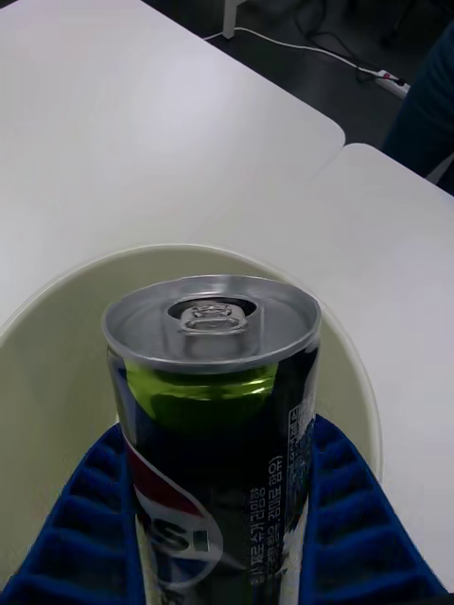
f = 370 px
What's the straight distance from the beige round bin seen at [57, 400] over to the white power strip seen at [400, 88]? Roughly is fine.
roughly 218 centimetres
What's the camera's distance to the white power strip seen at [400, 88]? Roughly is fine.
roughly 182 centimetres
